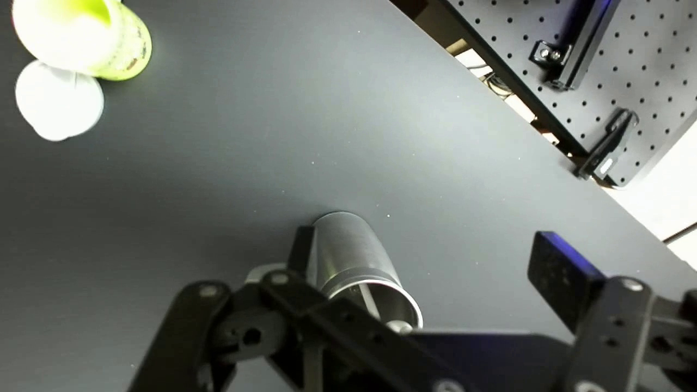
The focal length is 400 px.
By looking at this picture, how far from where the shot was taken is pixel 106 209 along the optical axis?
1.584ft

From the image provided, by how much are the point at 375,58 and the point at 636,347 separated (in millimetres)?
457

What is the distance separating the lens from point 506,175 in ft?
1.767

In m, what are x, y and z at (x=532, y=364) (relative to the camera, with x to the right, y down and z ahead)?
(0.039, 0.036, 0.086)

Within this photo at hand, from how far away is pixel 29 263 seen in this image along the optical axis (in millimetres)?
483

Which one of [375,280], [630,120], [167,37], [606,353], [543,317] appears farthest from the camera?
[543,317]

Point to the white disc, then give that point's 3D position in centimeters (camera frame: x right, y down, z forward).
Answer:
[60,100], at (-32.3, -10.8, 44.6)

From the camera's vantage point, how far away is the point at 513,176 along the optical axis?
1.772ft

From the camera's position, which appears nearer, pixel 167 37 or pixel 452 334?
pixel 452 334

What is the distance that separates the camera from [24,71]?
1.442 ft

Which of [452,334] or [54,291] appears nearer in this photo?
[452,334]

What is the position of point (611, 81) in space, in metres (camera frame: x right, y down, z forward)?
(0.348, -0.155, 0.534)

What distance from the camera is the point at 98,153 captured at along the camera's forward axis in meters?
0.471

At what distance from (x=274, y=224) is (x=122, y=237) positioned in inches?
7.28

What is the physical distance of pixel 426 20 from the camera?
1.775ft

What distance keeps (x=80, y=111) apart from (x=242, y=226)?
0.725ft

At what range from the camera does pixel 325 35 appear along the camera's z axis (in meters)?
0.480

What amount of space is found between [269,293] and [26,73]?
49.8 cm
